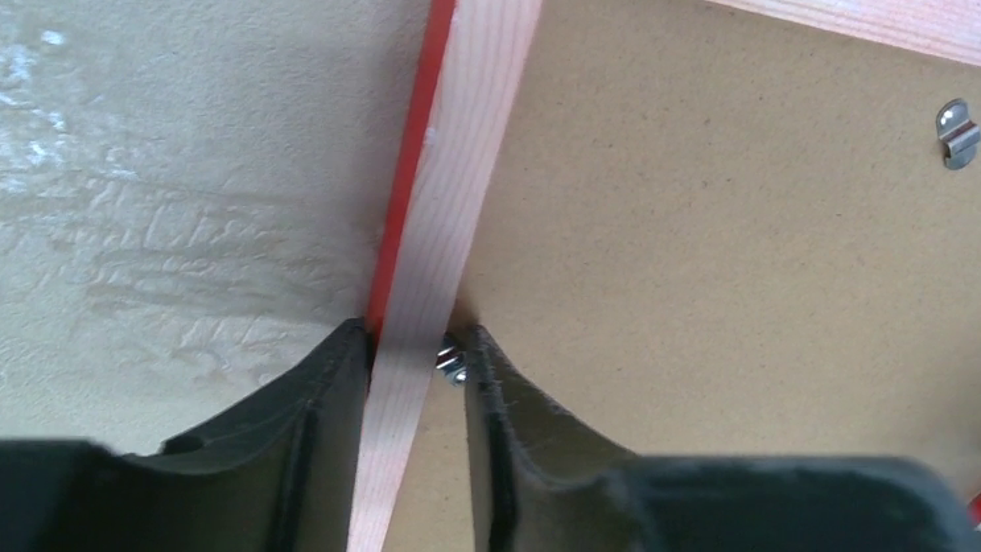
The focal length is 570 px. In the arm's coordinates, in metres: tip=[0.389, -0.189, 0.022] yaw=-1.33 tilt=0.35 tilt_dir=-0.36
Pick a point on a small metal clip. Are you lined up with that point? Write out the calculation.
Small metal clip: pixel (957, 130)
Going straight down, the gripper lands at: (416, 333)
Offset right in the picture ≈ 0.145 m
Offset up in the picture ≈ 0.048 m
Picture right, in the arm's axes = (cos(yaw), sin(yaw)) = (cos(-1.33), sin(-1.33)) = (0.238, -0.971)
Picture up, in the arm's axes = (-sin(yaw), cos(yaw)) = (0.971, 0.238)
Move = offset right · picture right + offset up · picture up = 0.145 · (0.238, -0.971) + 0.048 · (0.971, 0.238) = (0.081, -0.129) m
Goal = tip + move = (0.389, -0.189) + (0.081, -0.129) = (0.470, -0.318) m
Distance to move = √(0.081² + (-0.129)²) = 0.152 m
Lined up (within 0.02 m)? 0.152 ≥ 0.02, so no
